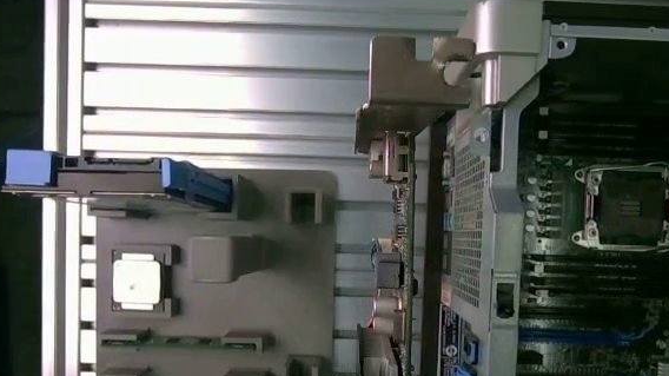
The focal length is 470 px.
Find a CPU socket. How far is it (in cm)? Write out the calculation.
Position in the image: (631, 202)
Endpoints: (627, 166), (627, 250)
Span in pixels = 250 - 166 = 84 px
Actual span: about 7.4 cm
Distance = focal length * actual span / span in pixels = 470 * 7.4 / 84 = 41.4 cm
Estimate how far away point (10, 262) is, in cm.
125.3
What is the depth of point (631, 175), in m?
0.41
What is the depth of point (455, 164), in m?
0.37
